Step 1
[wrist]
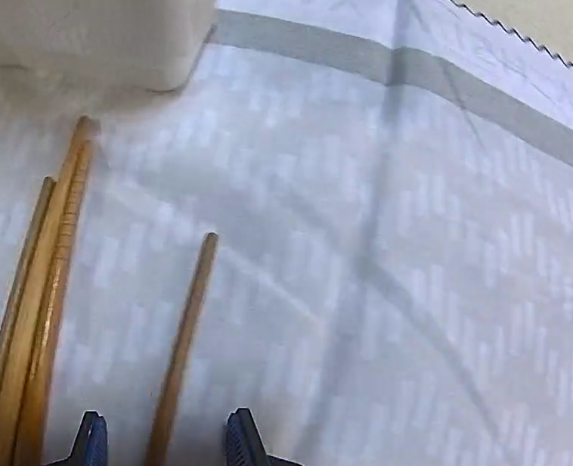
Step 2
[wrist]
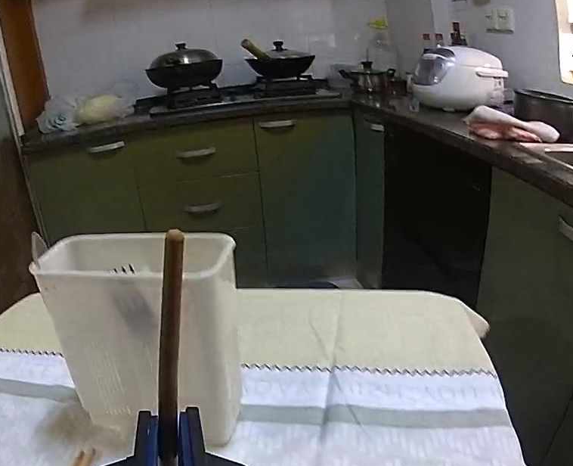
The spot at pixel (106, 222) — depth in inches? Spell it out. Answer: Sixty-nine inches.
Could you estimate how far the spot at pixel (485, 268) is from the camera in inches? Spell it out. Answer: Forty-two inches.
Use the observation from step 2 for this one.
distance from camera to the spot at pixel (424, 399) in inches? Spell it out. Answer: Fifteen inches.
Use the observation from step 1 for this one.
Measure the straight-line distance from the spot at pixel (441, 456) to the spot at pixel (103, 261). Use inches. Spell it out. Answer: Five inches.
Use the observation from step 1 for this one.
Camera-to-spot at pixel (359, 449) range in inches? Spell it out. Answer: Five inches.
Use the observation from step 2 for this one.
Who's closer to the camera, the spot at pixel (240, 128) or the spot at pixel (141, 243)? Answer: The spot at pixel (141, 243).
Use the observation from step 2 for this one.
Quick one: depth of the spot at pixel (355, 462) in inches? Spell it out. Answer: Thirteen inches.
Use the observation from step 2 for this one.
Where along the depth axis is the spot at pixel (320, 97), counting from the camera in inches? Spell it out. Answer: Seventy-two inches.
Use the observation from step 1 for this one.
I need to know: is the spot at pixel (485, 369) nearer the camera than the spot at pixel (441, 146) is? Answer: Yes.
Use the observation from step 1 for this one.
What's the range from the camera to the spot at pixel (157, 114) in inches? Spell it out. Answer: Six inches.
